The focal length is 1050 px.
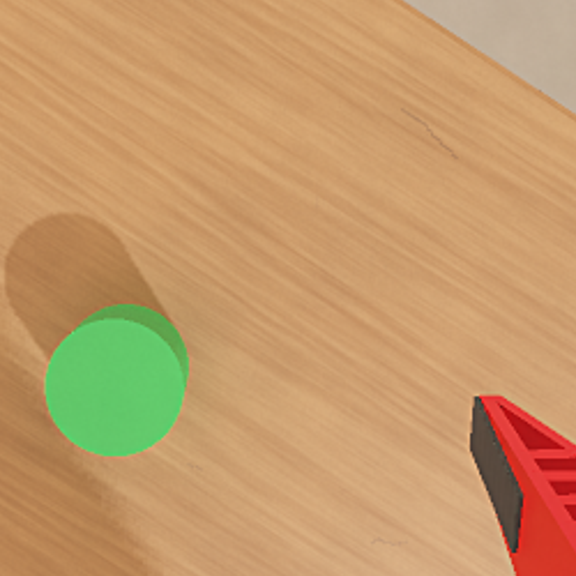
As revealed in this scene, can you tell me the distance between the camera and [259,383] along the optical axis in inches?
11.12

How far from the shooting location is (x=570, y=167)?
0.280 m

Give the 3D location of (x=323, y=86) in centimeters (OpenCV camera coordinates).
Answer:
(0.9, -5.3, 27.5)

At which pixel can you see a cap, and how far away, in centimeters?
[118,381], 25.1 centimeters

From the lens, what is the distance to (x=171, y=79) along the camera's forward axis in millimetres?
272

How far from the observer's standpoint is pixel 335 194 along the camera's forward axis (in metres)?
0.278

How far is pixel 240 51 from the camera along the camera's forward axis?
0.894ft

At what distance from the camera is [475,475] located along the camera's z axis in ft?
0.945

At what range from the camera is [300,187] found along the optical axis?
0.277 meters

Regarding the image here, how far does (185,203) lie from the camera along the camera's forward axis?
10.87 inches
